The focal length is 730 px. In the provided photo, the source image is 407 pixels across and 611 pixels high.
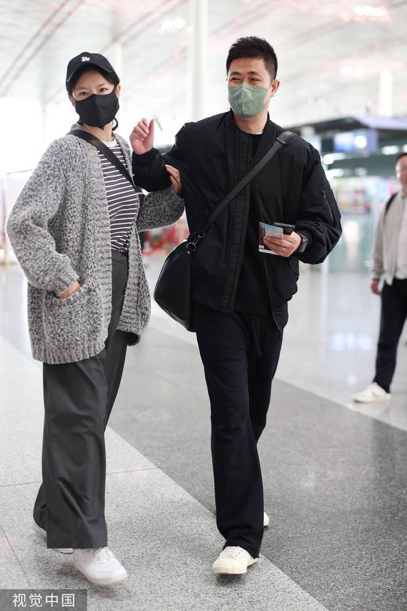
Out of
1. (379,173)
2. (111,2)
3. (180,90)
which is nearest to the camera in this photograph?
(111,2)

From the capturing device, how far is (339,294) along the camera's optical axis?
41.7ft

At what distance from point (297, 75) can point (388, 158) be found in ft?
17.9

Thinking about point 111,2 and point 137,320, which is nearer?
point 137,320

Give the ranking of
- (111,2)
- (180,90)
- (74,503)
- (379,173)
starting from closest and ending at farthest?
1. (74,503)
2. (111,2)
3. (379,173)
4. (180,90)

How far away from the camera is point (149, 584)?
2441mm

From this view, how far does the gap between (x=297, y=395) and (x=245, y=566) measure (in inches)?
115

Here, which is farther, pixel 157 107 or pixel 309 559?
pixel 157 107

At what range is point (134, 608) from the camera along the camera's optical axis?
228 centimetres

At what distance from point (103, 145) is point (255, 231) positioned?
0.60 metres

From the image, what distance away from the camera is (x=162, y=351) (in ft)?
22.8

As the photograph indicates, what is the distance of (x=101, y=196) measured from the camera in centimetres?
237

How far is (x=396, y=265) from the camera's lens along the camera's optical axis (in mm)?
5238

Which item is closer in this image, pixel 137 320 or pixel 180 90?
pixel 137 320

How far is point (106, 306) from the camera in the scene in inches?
96.6

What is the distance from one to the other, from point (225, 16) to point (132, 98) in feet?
36.5

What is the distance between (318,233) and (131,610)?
1.38m

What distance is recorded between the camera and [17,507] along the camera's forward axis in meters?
3.02

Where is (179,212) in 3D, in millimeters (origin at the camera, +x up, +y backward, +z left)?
(355, -2793, 92)

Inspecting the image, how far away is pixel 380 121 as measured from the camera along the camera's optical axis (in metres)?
19.0

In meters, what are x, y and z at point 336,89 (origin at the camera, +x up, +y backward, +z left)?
(7.42, -25.14, -4.57)

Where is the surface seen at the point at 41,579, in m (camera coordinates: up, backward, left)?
(-0.90, -2.41, 0.53)

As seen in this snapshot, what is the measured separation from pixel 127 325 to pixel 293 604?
3.54 feet
